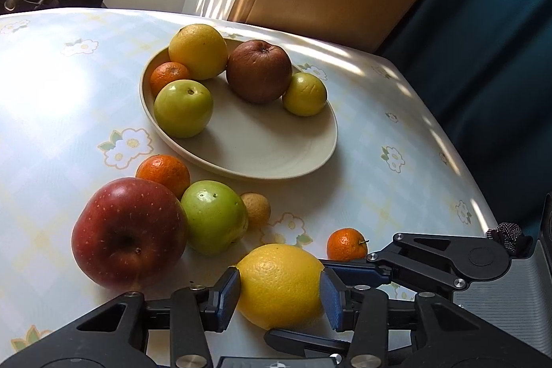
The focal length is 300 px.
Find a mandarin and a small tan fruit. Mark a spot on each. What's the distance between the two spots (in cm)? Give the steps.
Mandarin: at (347, 244), depth ≈ 22.5 cm
Small tan fruit: at (258, 208), depth ≈ 21.2 cm
Gap across the image ≈ 7.3 cm
Depth gap = 22.5 - 21.2 = 1.3 cm
Straight-line distance = sqrt(gap across the image^2 + depth gap^2) = sqrt(7.3^2 + 1.3^2) = 7.4 cm
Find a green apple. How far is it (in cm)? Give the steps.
Location: (215, 216)
Opposite edges: (208, 180), (222, 251)
Apparent span = sqrt((222 - 208)^2 + (251 - 180)^2) = 72 px
True span ≈ 4.6 cm
Distance from the camera = focal length * true span / apparent span = 300 * 4.6 / 72 = 19.2 cm
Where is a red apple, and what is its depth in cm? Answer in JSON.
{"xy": [129, 230], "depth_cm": 13.3}
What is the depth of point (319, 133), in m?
0.298
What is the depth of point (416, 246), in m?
0.187
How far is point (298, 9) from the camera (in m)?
0.437
